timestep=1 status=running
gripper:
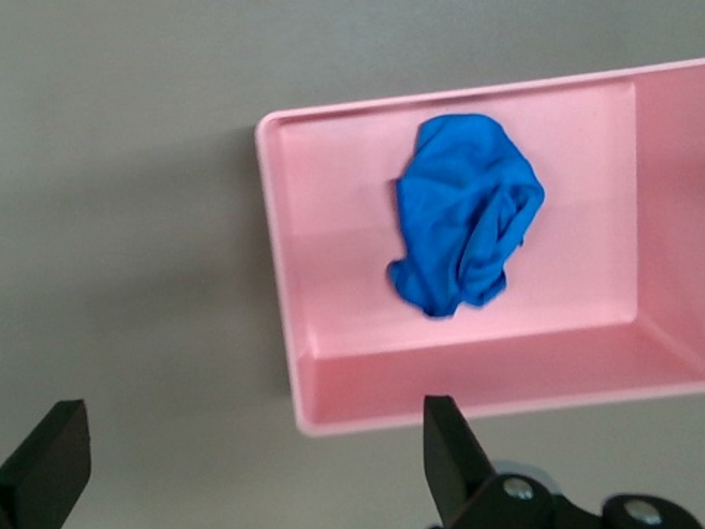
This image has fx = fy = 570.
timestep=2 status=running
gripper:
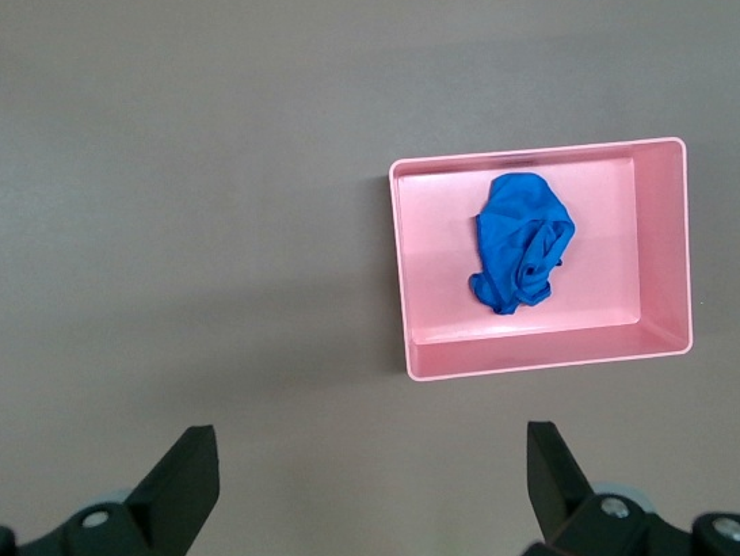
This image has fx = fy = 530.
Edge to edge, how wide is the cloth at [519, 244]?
10.8 centimeters
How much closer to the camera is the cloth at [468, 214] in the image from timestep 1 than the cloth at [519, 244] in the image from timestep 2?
17.0 centimeters
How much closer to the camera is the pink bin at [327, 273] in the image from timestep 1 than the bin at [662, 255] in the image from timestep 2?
11.8 centimeters
